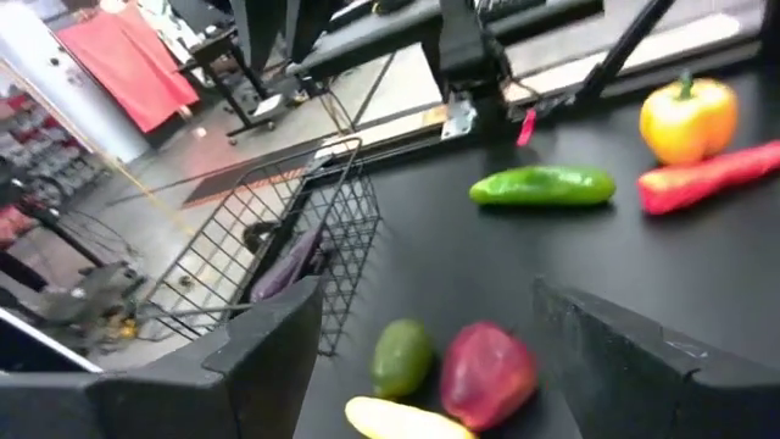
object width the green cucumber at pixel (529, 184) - 5 centimeters
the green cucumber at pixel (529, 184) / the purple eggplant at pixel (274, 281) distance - 34 centimeters
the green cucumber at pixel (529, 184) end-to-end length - 16 centimeters
